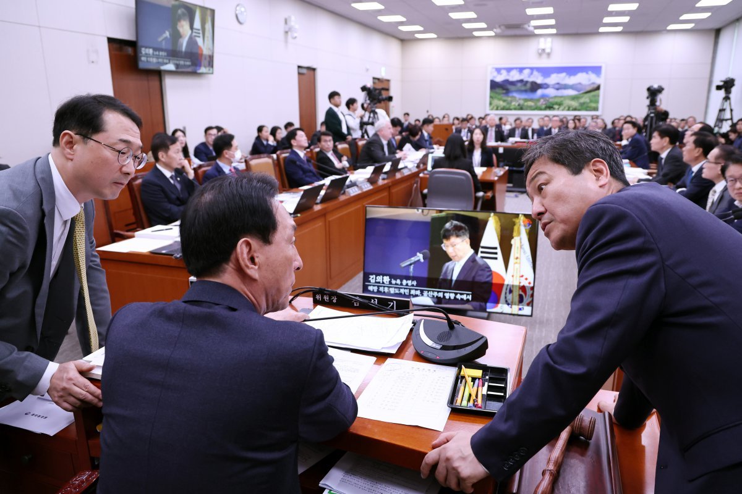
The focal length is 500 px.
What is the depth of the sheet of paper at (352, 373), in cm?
129.0
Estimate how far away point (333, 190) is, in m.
3.77
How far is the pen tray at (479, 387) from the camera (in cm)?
116.9
